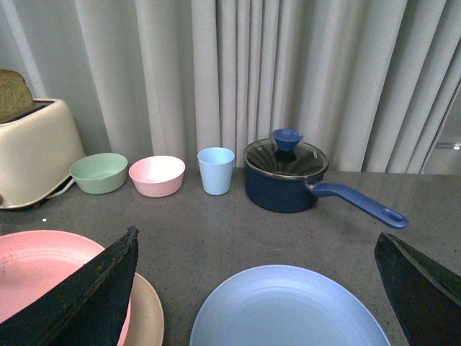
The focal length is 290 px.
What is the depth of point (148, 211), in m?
0.547
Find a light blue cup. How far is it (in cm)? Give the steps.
Pixel: (215, 166)
Edges: (200, 171), (232, 171)
Size in the image = 232 - 200 = 32 px
True size ≈ 6.3 cm
Depth = focal length × true size / size in the image = 290 × 6.3 / 32 = 57.1 cm
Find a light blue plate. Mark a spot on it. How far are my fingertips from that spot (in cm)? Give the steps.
Where the fingertips would meet: pixel (253, 241), depth ≈ 10.0 cm
Light blue plate: pixel (269, 305), depth ≈ 37.3 cm
Ahead = object depth - fingertip depth = 37.3 - 10.0 = 27.3 cm
Right of the fingertips ≈ 4.3 cm
Down from the fingertips ≈ 14.6 cm
Distance = √(ahead² + right² + down²) = √(27.3² + 4.3² + 14.6²) = 31.3 cm
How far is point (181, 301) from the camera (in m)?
0.384
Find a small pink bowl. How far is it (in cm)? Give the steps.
Pixel: (157, 176)
Edges: (130, 176), (183, 176)
Size in the image = 183 - 130 = 53 px
True size ≈ 11.3 cm
Depth = focal length × true size / size in the image = 290 × 11.3 / 53 = 61.8 cm
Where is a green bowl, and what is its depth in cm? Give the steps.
Pixel: (99, 180)
Edges: (70, 173), (126, 173)
Size in the image = 126 - 70 = 56 px
True size ≈ 11.5 cm
Depth = focal length × true size / size in the image = 290 × 11.5 / 56 = 59.6 cm
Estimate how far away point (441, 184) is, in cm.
64.5
